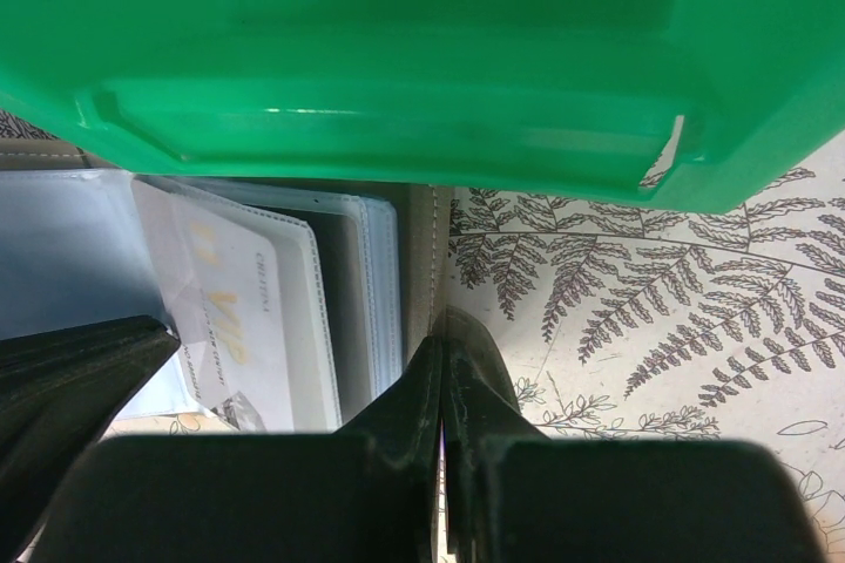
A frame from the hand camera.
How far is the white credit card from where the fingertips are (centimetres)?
7.0
